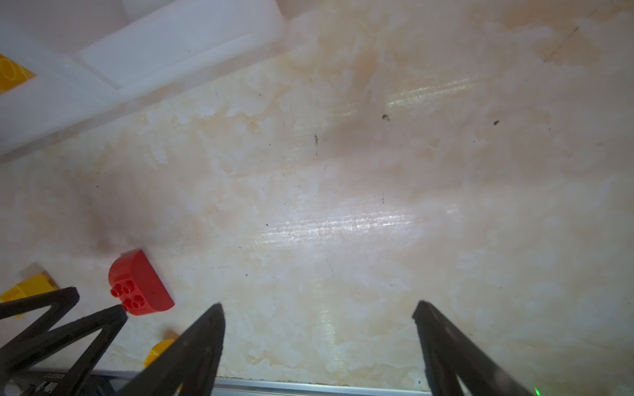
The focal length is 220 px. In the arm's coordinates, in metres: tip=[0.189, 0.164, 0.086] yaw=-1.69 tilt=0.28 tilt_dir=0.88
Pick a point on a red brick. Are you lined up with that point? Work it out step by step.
Red brick: at (139, 288)
Going straight down, the gripper lands at: (340, 228)
Gap right in the image ≈ -0.182 m
Gap up in the image ≈ -0.068 m
Image right, in the arm's axes = (cos(yaw), sin(yaw)) = (cos(-1.69), sin(-1.69)) = (-0.119, -0.993)
Image up, in the arm's axes = (-sin(yaw), cos(yaw)) = (0.993, -0.119)
Move = gap right * image right + gap up * image up = -0.182 * (-0.119, -0.993) + (-0.068) * (0.993, -0.119) = (-0.046, 0.189) m
New position = tip + move = (0.189, 0.164) + (-0.046, 0.189) = (0.143, 0.353) m
Length of the move = sqrt((-0.046)^2 + 0.189^2) = 0.195 m
Lined up (within 0.02 m)? 0.195 >= 0.02, so no
